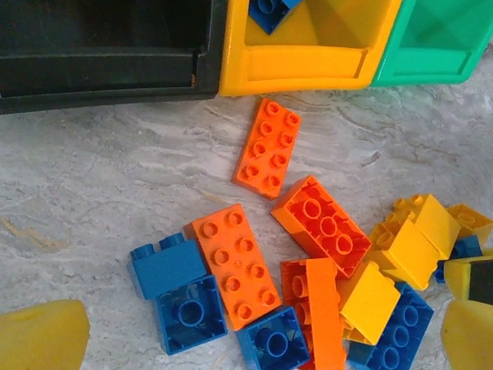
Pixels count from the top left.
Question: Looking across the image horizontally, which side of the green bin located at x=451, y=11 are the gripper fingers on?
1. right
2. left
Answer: 2

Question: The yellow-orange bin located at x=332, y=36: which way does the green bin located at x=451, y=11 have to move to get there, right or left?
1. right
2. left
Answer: 2

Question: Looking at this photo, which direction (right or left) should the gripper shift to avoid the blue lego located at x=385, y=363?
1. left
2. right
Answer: 1

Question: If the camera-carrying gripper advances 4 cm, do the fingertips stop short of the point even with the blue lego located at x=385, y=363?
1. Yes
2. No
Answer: 1

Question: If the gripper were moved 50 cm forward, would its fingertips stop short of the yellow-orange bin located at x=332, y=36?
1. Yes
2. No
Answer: 2

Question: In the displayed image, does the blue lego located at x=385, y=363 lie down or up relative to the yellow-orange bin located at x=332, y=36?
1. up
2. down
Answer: 2

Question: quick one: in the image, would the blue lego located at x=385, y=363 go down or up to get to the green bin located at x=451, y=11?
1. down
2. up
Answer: 2

